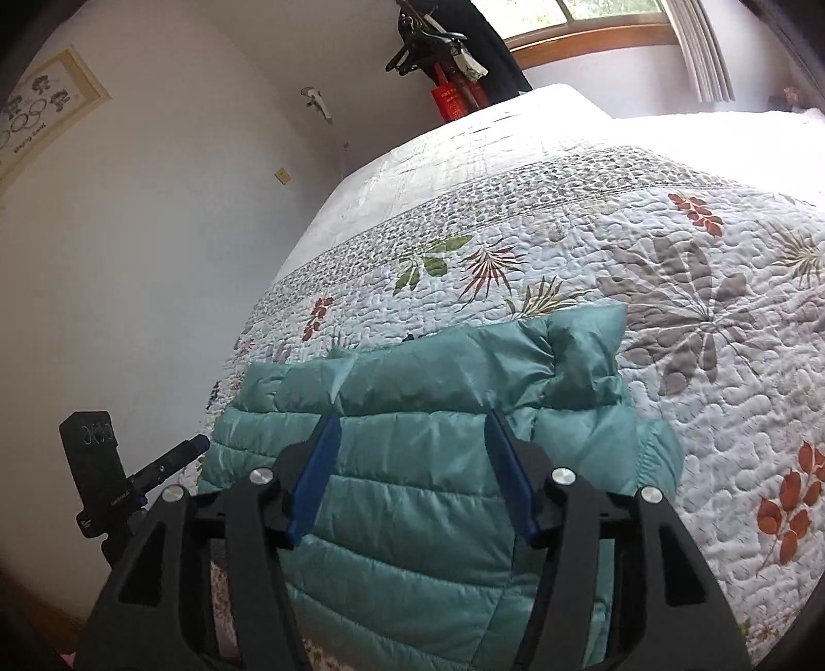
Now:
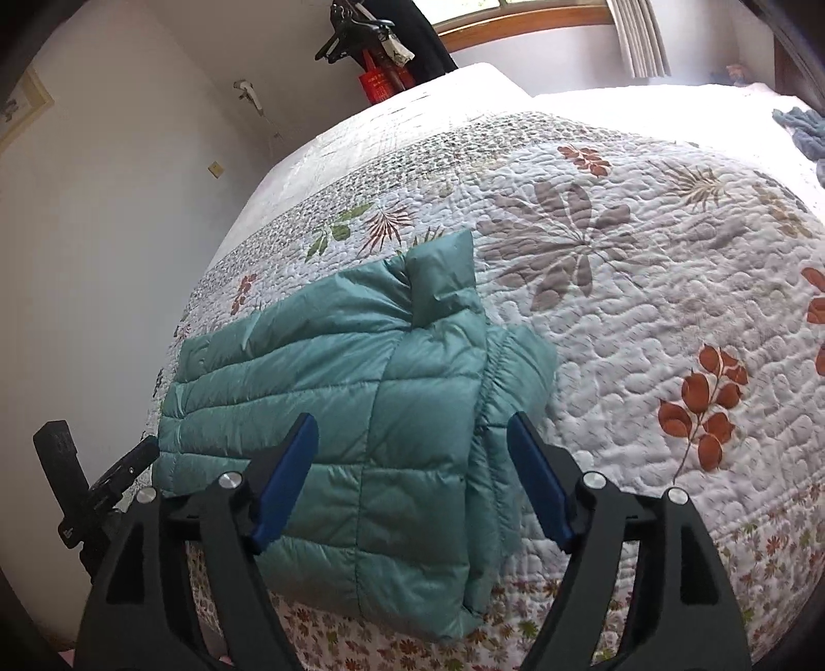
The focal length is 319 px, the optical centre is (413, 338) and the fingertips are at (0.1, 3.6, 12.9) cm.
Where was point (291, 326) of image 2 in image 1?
[400, 391]
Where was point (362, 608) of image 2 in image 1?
out of view
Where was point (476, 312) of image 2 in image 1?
[625, 403]
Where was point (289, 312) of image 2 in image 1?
[396, 371]
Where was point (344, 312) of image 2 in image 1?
[471, 385]
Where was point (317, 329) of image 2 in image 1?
[435, 402]
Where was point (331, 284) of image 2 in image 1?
[454, 346]
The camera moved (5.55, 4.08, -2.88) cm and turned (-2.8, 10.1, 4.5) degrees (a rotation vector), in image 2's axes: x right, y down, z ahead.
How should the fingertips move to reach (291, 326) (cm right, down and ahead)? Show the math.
In image 1: (400, 391)
Lens distortion: too large to triangulate
Depth ≈ 26.3 cm
Right of the camera ≈ -10.7 cm
Down from the camera ≈ -1.0 cm
From the fingertips = (right, down, depth) - fingertips = (-10.7, -1.0, 26.3) - (0.1, 3.6, 12.9) = (-10.8, -4.6, 13.4) cm
Between the fingers? no
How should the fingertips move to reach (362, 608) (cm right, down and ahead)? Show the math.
In image 1: out of view, so can't triangulate
Depth ≈ 12.3 cm
Right of the camera ≈ -2.8 cm
Down from the camera ≈ 14.5 cm
From the fingertips = (right, down, depth) - fingertips = (-2.8, 14.5, 12.3) - (0.1, 3.6, 12.9) = (-2.9, 10.9, -0.6) cm
Between the fingers? no
